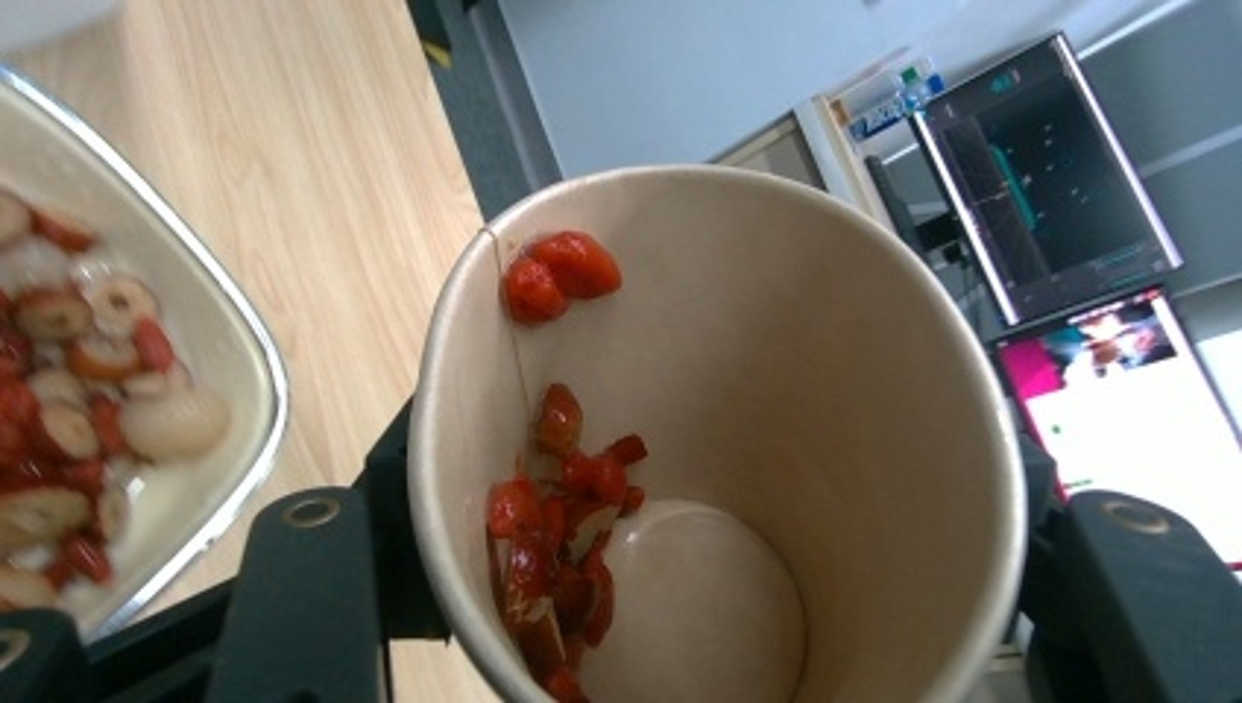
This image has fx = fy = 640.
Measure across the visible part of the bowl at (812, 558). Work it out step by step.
Real size ~ 6.9 cm
Edge pixels: (411, 431), (1012, 437)
Apparent size = sqrt((1012 - 411)**2 + (437 - 431)**2) = 601 px
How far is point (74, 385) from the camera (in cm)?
15.8
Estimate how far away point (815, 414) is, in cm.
11.7
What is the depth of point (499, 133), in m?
1.657
